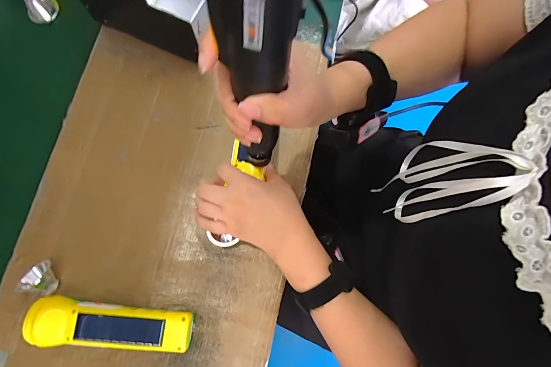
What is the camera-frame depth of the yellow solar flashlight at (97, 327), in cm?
34.2
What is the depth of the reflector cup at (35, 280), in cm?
35.9
